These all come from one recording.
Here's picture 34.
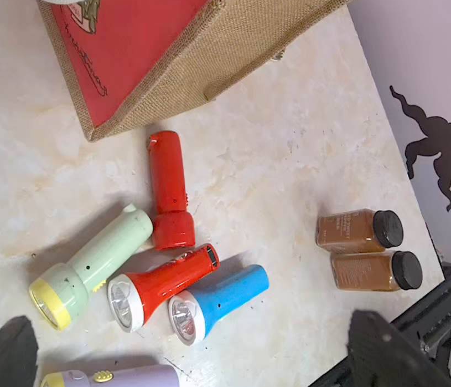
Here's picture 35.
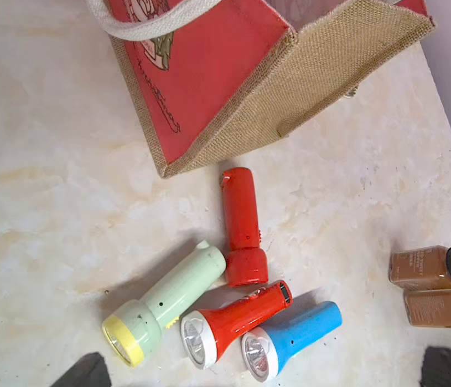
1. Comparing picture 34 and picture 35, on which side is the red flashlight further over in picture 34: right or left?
Left.
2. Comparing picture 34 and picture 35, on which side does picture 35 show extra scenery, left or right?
Left.
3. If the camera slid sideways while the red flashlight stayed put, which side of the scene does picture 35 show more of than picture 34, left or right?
Left.
